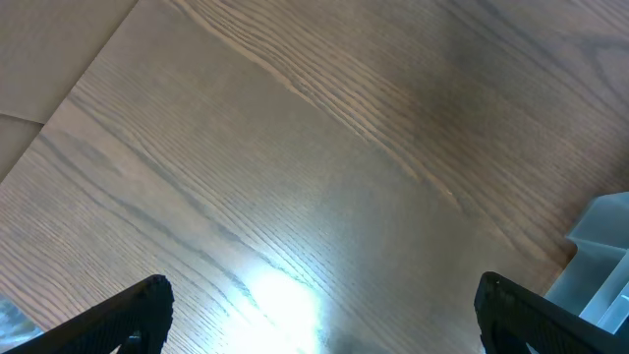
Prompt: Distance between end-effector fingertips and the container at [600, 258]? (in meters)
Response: 0.386

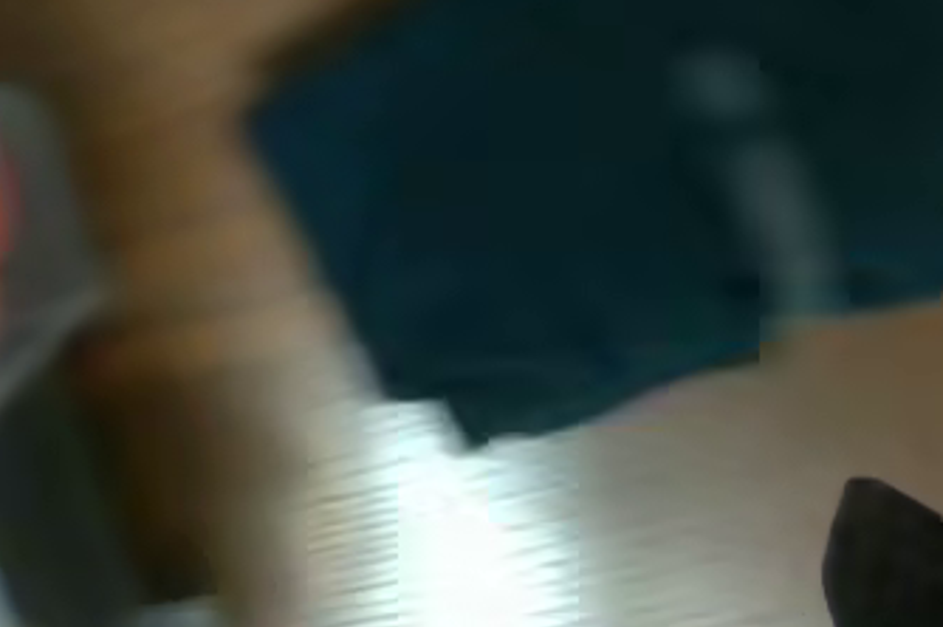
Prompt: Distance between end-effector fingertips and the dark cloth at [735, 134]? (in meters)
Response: 0.163

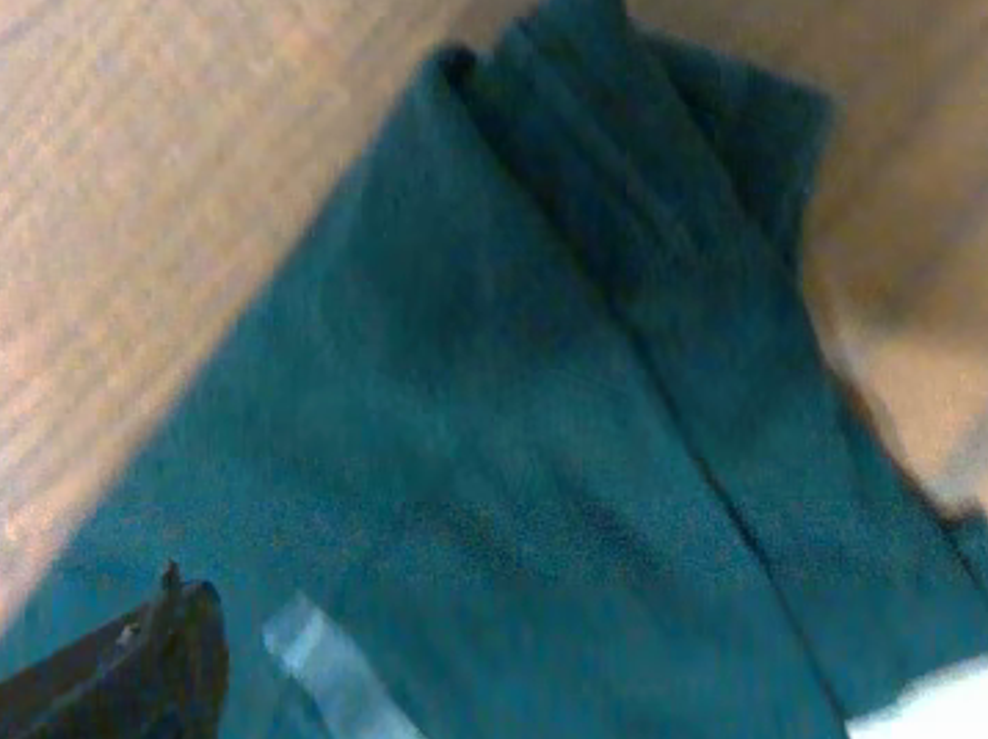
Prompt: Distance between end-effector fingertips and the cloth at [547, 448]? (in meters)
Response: 0.068

